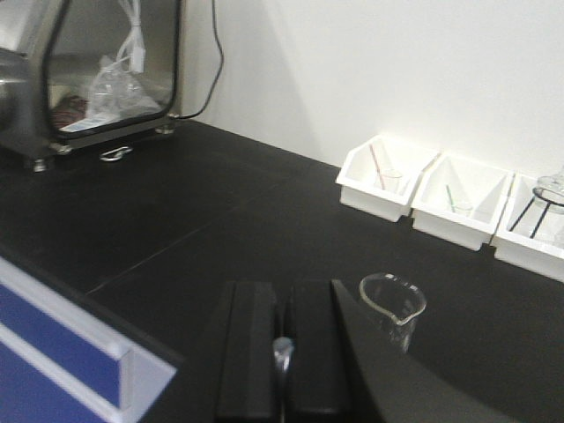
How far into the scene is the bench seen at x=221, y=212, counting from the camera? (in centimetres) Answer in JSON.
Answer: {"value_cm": 82.9}
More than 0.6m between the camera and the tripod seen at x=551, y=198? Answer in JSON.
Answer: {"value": true}
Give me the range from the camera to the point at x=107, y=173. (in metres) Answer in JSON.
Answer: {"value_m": 0.924}
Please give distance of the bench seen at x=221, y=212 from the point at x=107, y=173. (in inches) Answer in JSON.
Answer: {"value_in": 11.2}
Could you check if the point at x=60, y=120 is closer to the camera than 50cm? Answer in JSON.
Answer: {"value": false}
